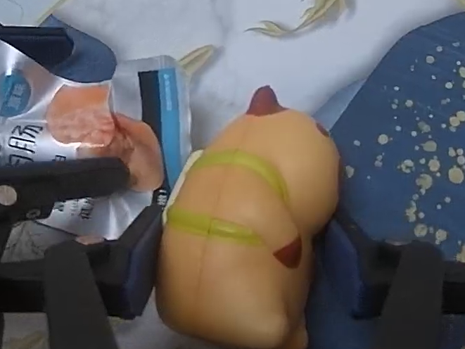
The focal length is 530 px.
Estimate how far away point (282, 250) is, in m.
0.12
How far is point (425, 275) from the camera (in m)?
0.08
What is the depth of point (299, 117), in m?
0.14
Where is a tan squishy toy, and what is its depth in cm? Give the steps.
Location: (251, 204)
Opposite edges: (173, 202), (319, 231)
Size in the image = sqrt((319 - 173)^2 + (231 - 202)^2) = 149 px
True size ≈ 3.7 cm
Depth = focal length * true size / size in the image = 530 * 3.7 / 149 = 13.2 cm
